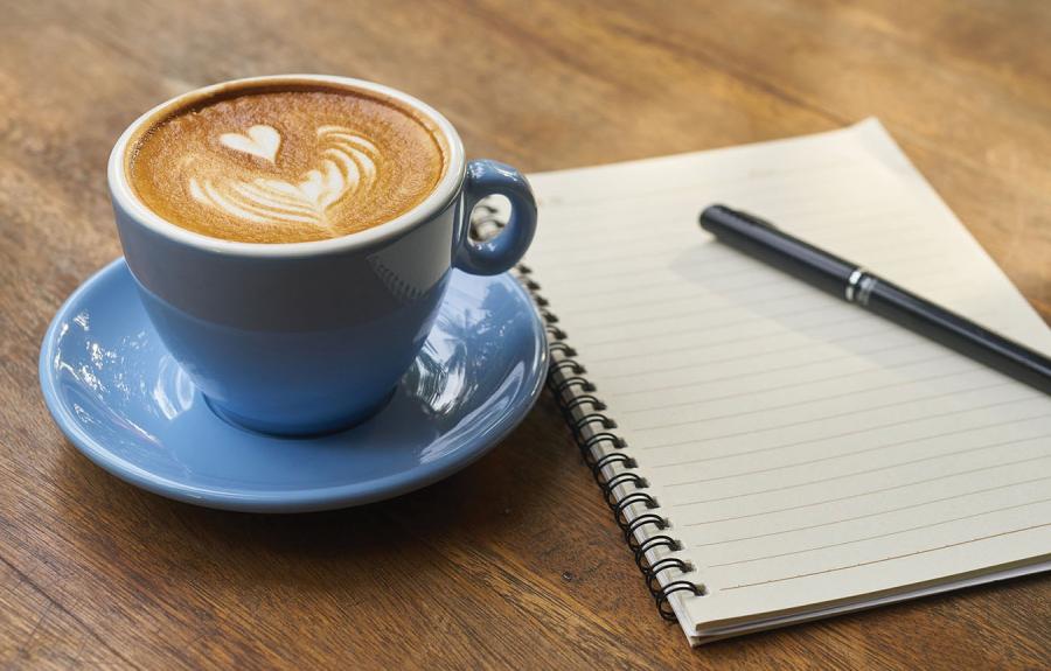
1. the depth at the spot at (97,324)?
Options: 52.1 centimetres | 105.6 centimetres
52.1 centimetres
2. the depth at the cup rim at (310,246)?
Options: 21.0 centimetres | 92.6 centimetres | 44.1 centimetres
44.1 centimetres
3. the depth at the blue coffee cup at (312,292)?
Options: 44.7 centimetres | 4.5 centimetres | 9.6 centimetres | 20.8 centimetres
44.7 centimetres
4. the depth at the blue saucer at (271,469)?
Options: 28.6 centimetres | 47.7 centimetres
47.7 centimetres
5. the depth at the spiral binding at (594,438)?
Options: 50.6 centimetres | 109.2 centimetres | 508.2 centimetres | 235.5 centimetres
50.6 centimetres
